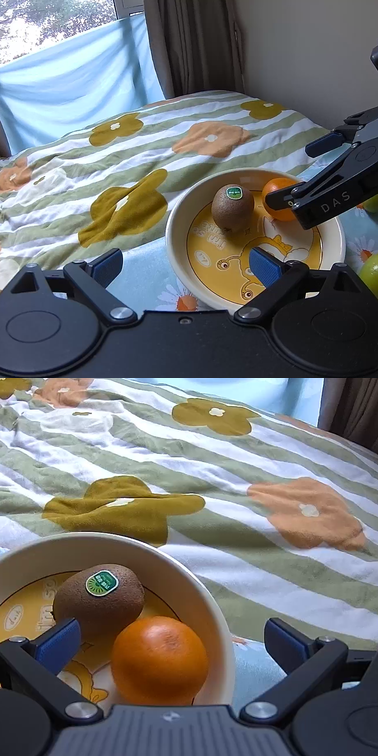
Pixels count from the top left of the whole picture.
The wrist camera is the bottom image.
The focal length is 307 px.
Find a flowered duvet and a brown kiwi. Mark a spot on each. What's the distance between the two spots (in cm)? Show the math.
Flowered duvet: at (208, 461), depth ≈ 73.1 cm
Brown kiwi: at (99, 598), depth ≈ 19.1 cm
Offset across the image ≈ 28.6 cm
Depth offset = 73.1 − 19.1 = 54.0 cm
Total distance = √(offset across the image² + depth offset²) = √(28.6² + 54.0²) = 61.1 cm
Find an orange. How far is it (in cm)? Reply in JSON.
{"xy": [159, 660], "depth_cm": 15.5}
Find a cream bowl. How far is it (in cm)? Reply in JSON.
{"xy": [208, 609], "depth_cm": 20.1}
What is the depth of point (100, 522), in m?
0.530
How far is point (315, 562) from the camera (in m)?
0.531
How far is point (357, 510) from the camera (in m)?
0.663
